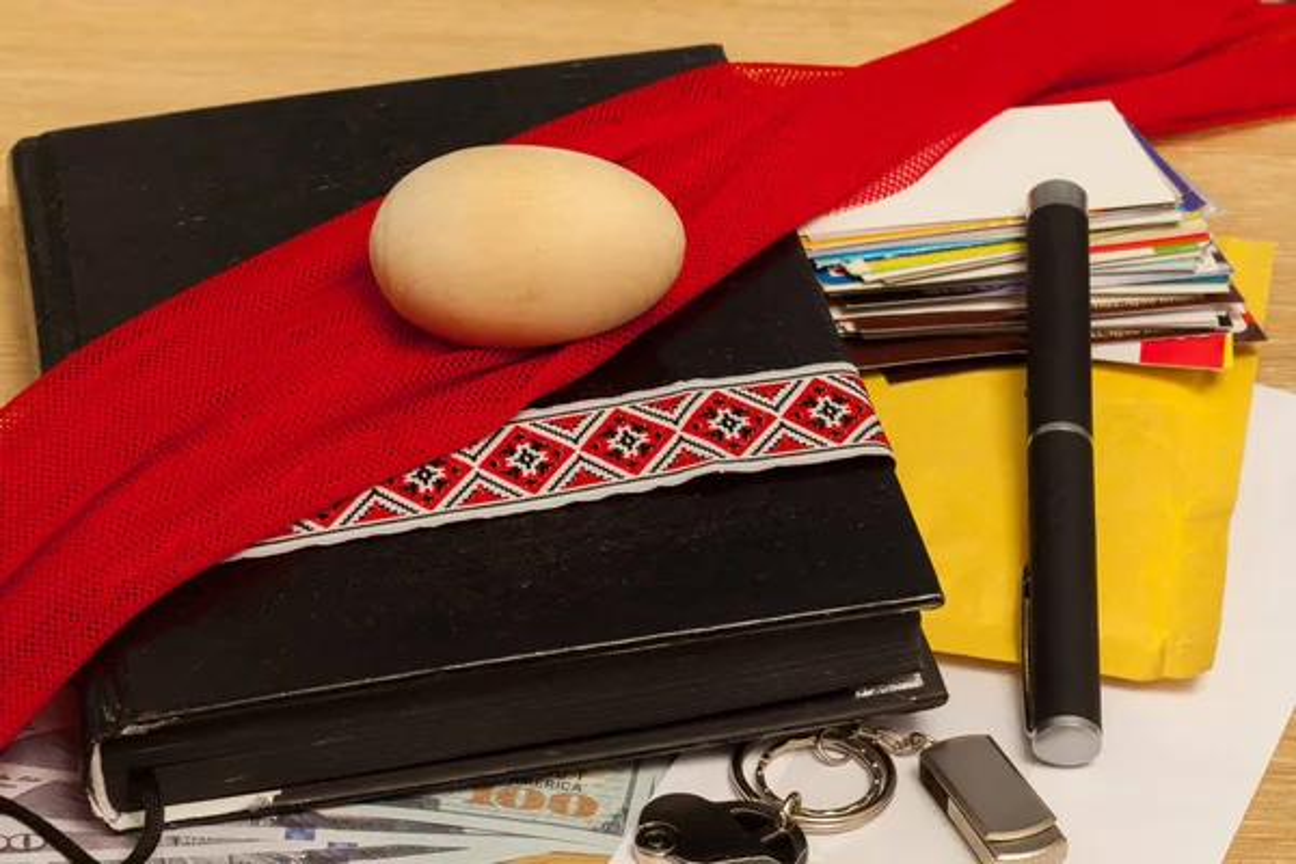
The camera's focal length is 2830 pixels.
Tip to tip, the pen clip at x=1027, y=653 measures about 0.034 m.
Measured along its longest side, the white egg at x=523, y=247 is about 0.064 m.
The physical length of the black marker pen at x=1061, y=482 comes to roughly 0.120 m.
